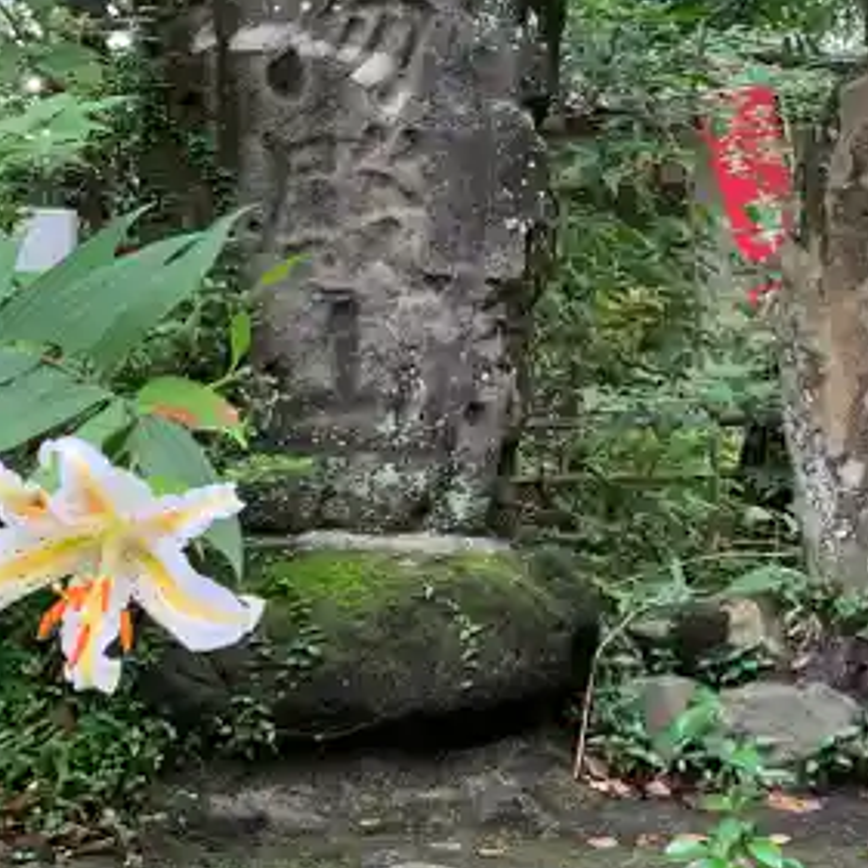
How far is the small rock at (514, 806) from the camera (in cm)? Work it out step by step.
Edges: (471, 809), (556, 827)
Actual size ≈ 18.7 cm
Apparent size = √((556 - 471)² + (827 - 809)²) = 87 px
Focal length ≈ 1450 px
Distance = focal length · actual size / apparent size = 1450 · 18.7 / 87 = 311.7 cm
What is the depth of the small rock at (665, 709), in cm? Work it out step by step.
Edges: (632, 688), (699, 688)
Actual size ≈ 16.8 cm
Apparent size = 699 - 632 = 67 px
Distance = focal length · actual size / apparent size = 1450 · 16.8 / 67 = 363.6 cm
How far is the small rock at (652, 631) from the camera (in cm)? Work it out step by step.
Edges: (629, 627), (672, 631)
Actual size ≈ 11.5 cm
Apparent size = √((672 - 629)² + (631 - 627)²) = 43 px
Distance = focal length · actual size / apparent size = 1450 · 11.5 / 43 = 387.8 cm
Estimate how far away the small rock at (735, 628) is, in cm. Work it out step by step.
Edges: (672, 630), (782, 629)
Actual size ≈ 30.1 cm
Apparent size = √((782 - 672)² + (630 - 629)²) = 110 px
Distance = focal length · actual size / apparent size = 1450 · 30.1 / 110 = 396.8 cm
